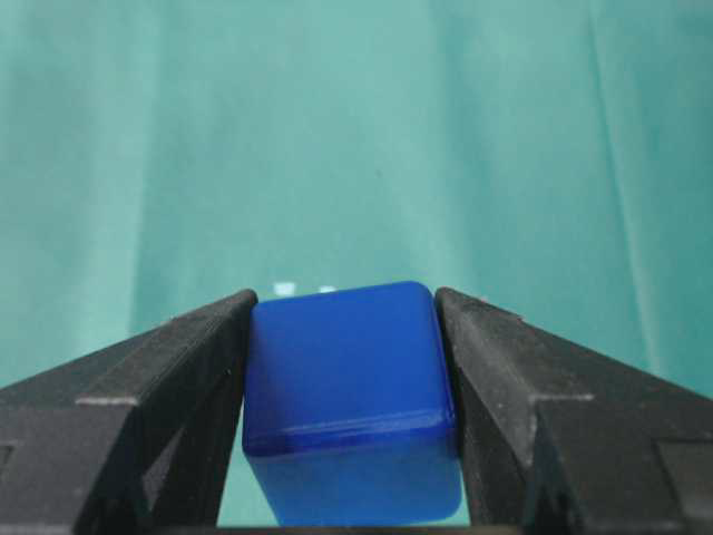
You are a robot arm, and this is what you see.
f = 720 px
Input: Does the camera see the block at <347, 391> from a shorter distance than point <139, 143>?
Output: yes
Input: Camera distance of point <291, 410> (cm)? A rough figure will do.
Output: approx. 13cm
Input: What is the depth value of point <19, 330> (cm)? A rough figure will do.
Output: approx. 33cm
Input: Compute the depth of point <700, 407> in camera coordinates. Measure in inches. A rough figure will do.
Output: approx. 3in
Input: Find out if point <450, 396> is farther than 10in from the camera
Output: no
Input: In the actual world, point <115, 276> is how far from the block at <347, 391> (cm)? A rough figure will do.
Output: approx. 24cm
